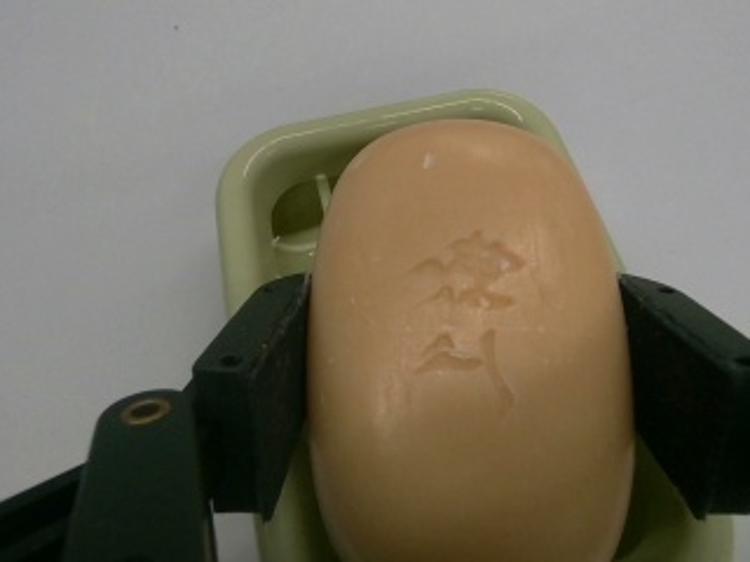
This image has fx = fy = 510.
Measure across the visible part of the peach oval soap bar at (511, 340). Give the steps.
Real size ~ 5.1 cm
Edges: (310, 340), (624, 340)
Apparent size = 624 - 310 = 314 px
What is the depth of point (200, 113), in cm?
16.6
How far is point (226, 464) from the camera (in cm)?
6.9
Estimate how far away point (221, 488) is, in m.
0.070
